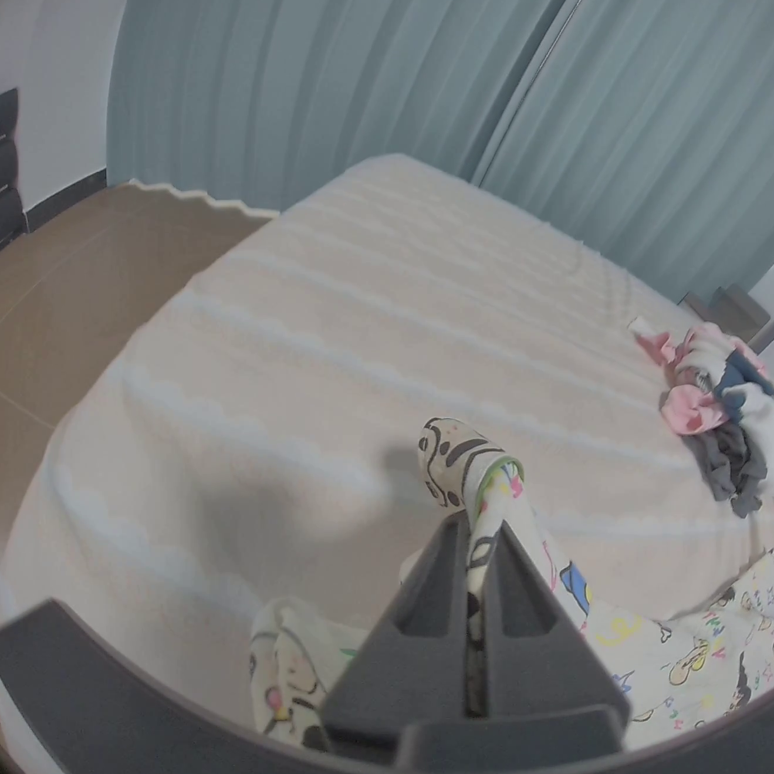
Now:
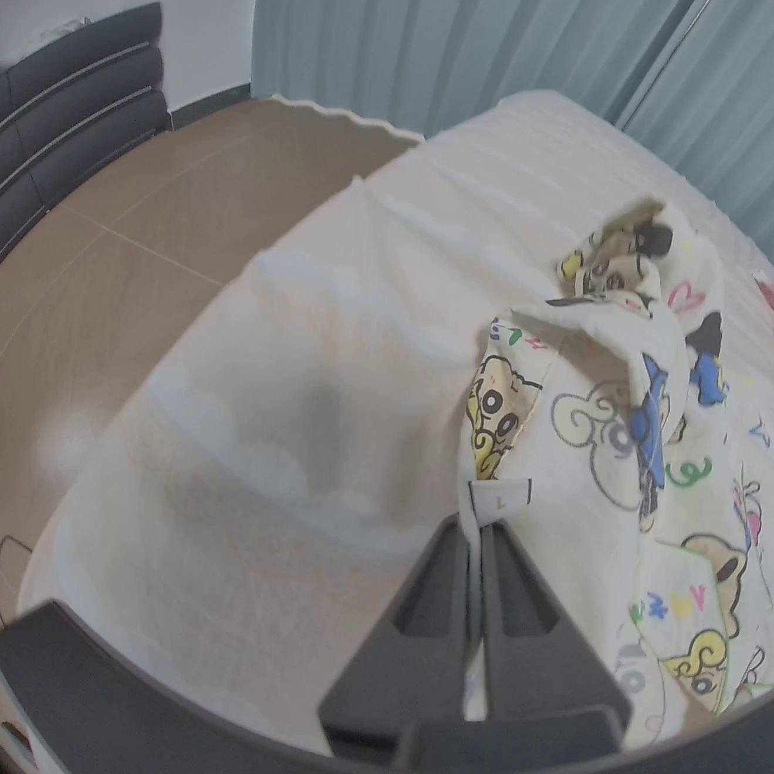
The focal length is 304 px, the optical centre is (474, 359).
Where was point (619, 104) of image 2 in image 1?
[476, 153]
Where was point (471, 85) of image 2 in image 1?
[323, 153]
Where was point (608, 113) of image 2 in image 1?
[465, 164]
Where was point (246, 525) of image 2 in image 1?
moved
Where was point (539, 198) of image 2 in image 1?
[278, 381]
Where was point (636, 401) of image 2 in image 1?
moved
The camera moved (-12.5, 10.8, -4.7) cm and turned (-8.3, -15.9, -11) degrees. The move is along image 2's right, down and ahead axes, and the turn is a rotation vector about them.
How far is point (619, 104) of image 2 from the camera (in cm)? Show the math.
Match in image 1: (476, 153)
Lens distortion: too large to triangulate
Depth by eye ~ 83.2 cm
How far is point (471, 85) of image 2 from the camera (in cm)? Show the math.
Match in image 1: (323, 153)
Lens distortion: too large to triangulate
Depth by eye ~ 92.9 cm
